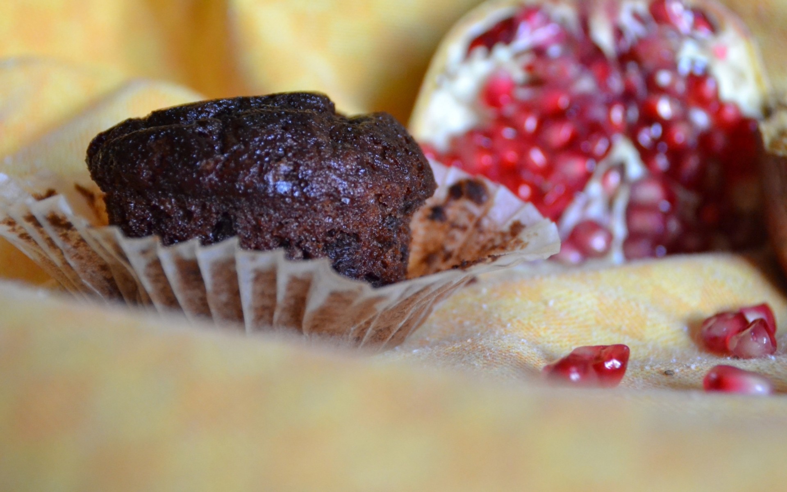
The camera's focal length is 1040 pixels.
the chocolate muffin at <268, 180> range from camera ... 15.8 centimeters.
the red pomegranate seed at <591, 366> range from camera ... 16.6 centimeters.
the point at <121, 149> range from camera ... 16.1 centimeters.
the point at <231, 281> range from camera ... 15.9 centimeters.
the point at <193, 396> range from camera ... 11.4 centimeters.
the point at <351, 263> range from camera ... 16.8 centimeters.
